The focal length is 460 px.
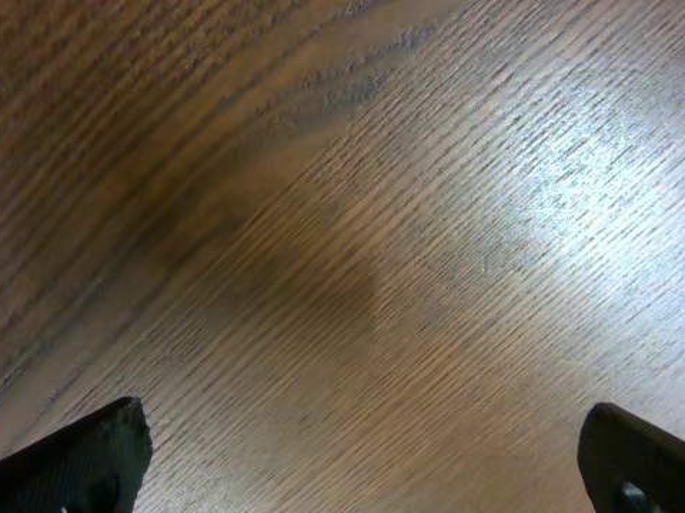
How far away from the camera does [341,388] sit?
135mm

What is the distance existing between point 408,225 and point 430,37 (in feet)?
0.15

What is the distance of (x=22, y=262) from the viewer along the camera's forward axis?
4.27 inches

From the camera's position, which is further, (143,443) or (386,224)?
(386,224)

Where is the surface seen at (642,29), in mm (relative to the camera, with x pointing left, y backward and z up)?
(-74, -109, 56)

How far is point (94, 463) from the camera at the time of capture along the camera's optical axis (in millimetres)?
78

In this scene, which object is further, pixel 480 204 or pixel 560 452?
pixel 560 452

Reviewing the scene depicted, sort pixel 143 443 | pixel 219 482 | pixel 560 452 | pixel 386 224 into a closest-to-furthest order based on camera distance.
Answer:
1. pixel 143 443
2. pixel 386 224
3. pixel 219 482
4. pixel 560 452

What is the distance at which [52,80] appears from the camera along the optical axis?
3.76 inches

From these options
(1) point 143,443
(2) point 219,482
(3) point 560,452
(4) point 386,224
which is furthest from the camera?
(3) point 560,452

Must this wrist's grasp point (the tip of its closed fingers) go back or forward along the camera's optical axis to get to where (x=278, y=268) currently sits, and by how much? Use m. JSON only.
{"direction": "forward", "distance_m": 0.023}

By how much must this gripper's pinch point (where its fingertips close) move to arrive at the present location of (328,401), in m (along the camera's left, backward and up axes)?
(0.008, -0.041, -0.008)

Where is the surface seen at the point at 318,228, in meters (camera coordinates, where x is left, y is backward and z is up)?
(0.006, -0.116, 0.007)

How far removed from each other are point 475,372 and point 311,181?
7.9 cm

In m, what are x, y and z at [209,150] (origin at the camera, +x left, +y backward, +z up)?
(0.030, -0.105, 0.024)

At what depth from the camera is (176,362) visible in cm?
12.4

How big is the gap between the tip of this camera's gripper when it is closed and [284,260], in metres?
0.04

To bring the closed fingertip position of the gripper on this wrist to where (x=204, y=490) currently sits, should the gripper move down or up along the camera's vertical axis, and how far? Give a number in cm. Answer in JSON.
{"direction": "down", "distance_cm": 3.7}

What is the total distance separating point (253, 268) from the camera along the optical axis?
0.12 m

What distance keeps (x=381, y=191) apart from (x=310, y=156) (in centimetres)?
2.0

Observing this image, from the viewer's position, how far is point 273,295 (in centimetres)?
12.1

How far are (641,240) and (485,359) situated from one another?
0.06 meters

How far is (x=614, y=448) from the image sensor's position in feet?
0.27

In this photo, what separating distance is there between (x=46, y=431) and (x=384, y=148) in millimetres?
115

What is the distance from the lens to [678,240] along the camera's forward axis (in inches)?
5.32

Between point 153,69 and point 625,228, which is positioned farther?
point 625,228

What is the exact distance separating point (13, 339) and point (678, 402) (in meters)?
0.21
